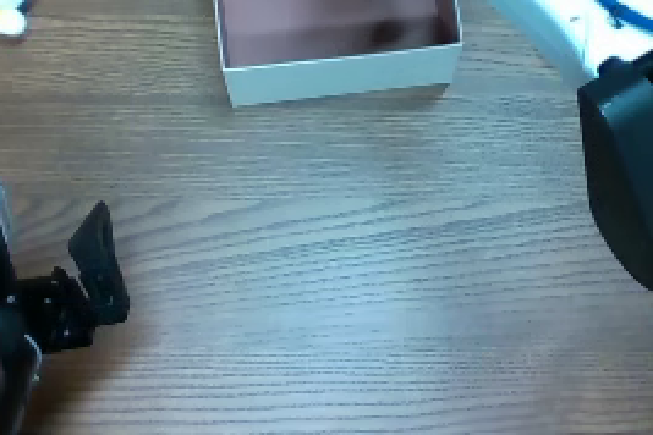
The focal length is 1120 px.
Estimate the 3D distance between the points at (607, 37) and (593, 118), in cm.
4.4
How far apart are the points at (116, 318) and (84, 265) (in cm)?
4.8
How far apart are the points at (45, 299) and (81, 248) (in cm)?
3.9
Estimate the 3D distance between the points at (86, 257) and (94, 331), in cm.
5.1
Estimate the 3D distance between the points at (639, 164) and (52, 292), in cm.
39.0
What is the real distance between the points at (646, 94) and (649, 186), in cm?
4.5
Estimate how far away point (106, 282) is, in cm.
73.3
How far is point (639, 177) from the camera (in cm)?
51.9
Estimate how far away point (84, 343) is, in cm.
73.7
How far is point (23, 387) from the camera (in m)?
0.679
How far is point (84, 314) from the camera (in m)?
0.738
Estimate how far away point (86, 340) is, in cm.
73.6
